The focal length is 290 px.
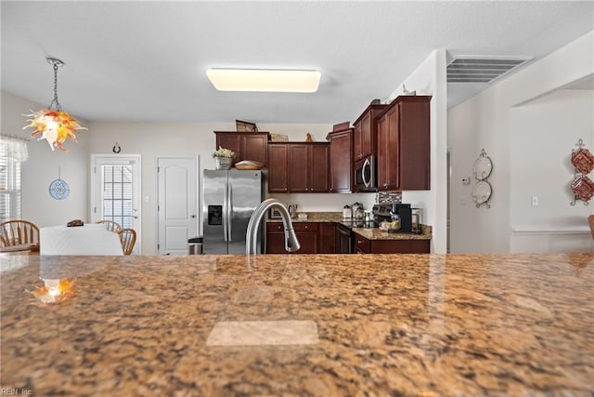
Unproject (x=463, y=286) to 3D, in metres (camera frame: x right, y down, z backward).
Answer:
(0.36, 0.19, -0.64)

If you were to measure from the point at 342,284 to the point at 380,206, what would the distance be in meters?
3.57

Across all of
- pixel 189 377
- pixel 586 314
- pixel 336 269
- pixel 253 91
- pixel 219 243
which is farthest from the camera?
pixel 219 243

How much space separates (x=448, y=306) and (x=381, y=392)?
0.98 ft

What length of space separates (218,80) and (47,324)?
3.18m

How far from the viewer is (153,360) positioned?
0.34 meters

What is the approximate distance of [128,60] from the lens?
2918 millimetres

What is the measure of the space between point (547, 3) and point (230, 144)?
4.06m

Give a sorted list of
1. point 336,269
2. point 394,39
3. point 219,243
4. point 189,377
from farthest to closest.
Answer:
point 219,243 → point 394,39 → point 336,269 → point 189,377

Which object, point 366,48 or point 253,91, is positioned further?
point 253,91

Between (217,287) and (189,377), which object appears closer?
(189,377)

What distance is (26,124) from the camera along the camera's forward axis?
4.05 metres

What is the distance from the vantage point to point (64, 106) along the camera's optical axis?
441cm

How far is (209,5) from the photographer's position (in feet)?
6.78

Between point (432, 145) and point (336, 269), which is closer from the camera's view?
point (336, 269)

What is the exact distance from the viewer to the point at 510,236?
3.34m

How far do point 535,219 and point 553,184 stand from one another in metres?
0.46

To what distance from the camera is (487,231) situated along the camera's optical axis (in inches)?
144

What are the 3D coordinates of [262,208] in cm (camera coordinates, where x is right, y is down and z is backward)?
(-11, 3, -95)

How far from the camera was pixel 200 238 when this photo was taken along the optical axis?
187 inches

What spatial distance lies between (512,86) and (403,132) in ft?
5.28

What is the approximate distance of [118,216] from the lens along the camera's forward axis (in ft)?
17.5

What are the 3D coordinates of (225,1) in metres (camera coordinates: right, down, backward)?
(-0.49, -1.37, -2.03)
